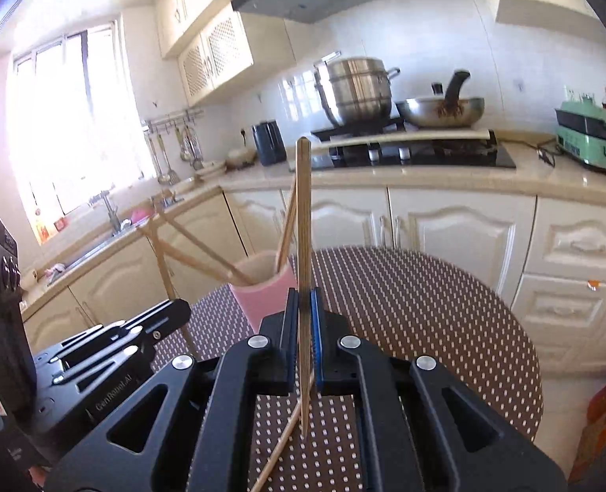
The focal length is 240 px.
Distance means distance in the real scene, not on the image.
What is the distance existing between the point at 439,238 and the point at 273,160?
2.941 feet

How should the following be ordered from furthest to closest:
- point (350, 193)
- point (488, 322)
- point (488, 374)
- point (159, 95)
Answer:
point (159, 95) → point (350, 193) → point (488, 322) → point (488, 374)

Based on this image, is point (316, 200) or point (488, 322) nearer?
point (488, 322)

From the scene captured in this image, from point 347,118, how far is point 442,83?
0.50 meters

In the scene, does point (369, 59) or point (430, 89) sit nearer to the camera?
point (369, 59)

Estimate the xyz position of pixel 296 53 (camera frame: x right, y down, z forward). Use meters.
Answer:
(-0.039, -1.075, 1.052)

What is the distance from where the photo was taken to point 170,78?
1.21m

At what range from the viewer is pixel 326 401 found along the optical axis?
0.23 metres

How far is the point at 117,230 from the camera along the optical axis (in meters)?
1.08

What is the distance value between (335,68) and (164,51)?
4.375 ft

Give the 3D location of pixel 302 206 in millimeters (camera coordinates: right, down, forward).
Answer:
(0, -19, 115)

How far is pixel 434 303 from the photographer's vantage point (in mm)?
304

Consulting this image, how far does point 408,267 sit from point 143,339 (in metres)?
0.39

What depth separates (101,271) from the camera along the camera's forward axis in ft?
2.36

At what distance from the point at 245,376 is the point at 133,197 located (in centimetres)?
160.9

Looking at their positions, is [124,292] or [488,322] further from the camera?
[124,292]

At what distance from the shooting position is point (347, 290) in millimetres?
386

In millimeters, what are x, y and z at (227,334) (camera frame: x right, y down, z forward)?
(-120, 142, 360)

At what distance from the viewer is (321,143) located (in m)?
0.81

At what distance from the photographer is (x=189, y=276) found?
104.9cm

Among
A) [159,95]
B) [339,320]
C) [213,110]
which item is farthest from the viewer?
[213,110]

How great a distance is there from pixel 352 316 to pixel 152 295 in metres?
0.94

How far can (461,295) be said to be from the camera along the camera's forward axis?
0.968 ft
